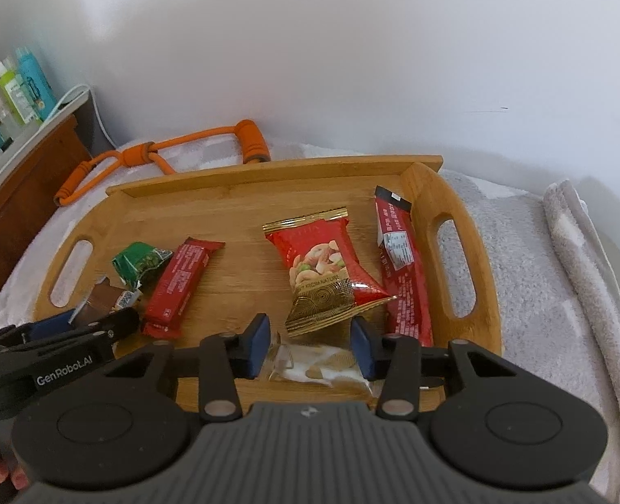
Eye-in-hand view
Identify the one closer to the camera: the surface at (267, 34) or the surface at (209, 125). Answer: surface at (267, 34)
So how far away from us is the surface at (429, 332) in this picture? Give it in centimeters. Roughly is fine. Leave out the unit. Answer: 16
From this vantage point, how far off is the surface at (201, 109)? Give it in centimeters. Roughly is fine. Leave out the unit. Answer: 40
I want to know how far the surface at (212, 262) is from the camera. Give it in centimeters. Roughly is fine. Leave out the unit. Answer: 23
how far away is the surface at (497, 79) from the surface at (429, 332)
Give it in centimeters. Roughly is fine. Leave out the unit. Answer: 24
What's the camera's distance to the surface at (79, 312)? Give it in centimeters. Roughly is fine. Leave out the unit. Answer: 19
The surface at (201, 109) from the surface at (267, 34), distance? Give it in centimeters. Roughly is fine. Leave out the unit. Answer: 17
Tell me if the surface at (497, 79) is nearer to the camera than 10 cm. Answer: No
